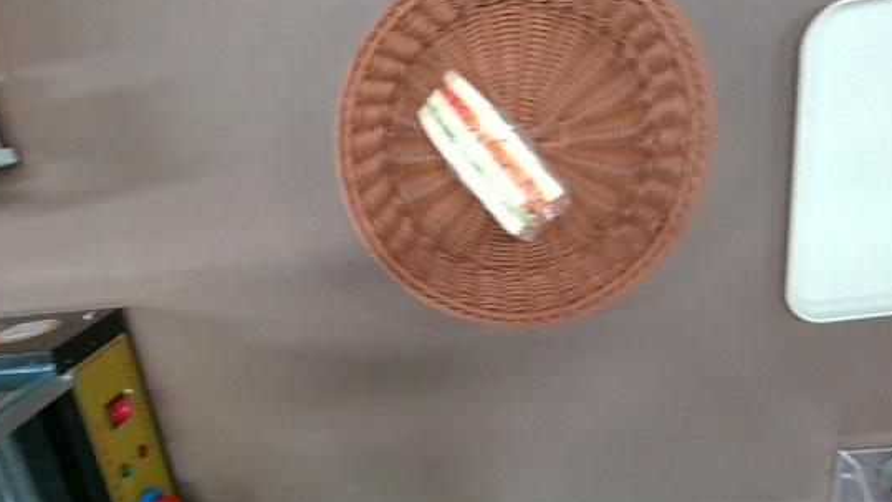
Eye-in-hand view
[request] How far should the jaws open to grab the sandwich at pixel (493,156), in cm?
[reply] 5.2 cm
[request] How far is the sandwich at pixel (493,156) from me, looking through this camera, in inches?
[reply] 18.3 in
